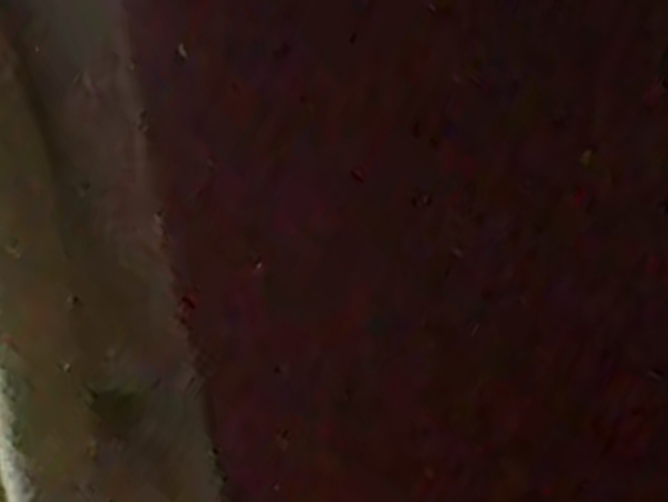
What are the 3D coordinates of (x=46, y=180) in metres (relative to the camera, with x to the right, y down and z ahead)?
(-0.146, -0.035, 0.716)

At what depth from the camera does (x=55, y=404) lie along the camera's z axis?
2.510 ft

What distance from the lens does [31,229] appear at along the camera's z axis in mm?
724

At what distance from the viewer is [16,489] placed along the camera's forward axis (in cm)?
73.8

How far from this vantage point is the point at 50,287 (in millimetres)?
737

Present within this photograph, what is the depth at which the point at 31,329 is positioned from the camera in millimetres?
748

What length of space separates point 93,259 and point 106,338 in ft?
0.159

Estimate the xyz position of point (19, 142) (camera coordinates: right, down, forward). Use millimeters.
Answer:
(-157, -54, 711)

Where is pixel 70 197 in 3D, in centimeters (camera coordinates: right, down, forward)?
(-13.4, -2.7, 72.0)

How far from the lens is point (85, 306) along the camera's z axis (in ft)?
2.442

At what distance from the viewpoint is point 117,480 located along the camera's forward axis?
78.4cm

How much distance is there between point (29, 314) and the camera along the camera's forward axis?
74.1 cm

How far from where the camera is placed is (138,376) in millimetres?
765
